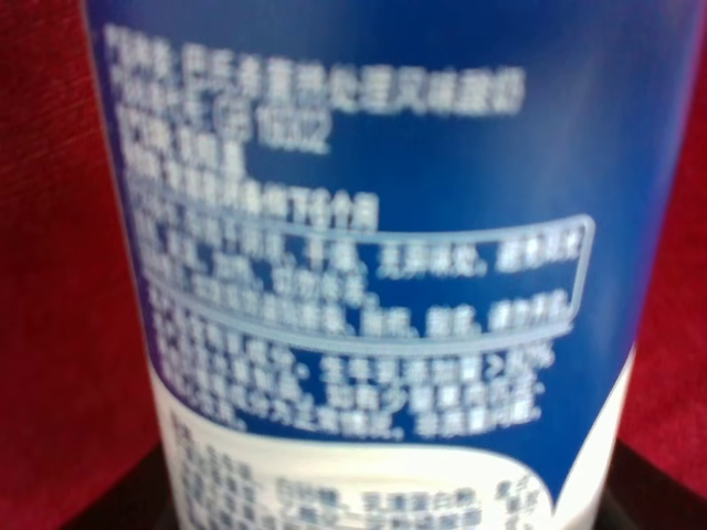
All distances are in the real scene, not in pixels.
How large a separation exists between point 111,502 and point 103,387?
119 millimetres

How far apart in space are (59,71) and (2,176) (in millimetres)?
29

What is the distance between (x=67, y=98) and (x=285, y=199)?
0.439 feet

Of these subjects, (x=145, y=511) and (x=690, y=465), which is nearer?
(x=145, y=511)

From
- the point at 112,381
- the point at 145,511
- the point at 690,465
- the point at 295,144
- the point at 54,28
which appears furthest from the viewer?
the point at 690,465

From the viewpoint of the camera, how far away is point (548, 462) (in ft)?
0.219

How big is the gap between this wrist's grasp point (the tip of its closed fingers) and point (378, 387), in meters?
0.065

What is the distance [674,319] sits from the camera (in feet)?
0.693

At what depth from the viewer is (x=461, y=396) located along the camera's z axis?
0.193 ft

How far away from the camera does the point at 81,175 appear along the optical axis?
17.0 cm

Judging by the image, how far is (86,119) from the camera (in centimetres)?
16.7

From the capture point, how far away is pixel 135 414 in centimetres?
19.0

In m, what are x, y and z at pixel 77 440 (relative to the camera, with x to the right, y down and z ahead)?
(-0.078, 0.048, 0.189)

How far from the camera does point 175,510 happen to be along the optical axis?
2.99 inches

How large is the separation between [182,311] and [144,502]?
0.090ft

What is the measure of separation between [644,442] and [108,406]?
0.549ft

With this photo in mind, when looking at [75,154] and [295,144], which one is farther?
[75,154]

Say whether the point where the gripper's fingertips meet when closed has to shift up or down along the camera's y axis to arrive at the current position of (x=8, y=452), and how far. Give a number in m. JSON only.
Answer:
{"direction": "down", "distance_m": 0.023}

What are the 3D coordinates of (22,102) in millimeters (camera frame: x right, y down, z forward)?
(-80, -40, 163)

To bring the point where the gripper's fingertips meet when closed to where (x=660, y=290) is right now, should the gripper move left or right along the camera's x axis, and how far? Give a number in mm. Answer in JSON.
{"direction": "right", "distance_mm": 89}

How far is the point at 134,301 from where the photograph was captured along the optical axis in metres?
0.181

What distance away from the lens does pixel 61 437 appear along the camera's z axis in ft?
0.617

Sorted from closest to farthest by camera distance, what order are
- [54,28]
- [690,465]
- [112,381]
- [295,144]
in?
[295,144] < [54,28] < [112,381] < [690,465]

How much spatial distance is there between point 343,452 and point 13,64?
144 millimetres

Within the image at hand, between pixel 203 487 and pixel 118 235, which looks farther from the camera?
pixel 118 235

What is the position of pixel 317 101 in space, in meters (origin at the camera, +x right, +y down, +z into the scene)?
(-0.003, -0.012, 0.050)

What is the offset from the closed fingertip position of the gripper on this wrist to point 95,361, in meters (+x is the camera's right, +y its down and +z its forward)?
(-0.074, -0.002, 0.064)
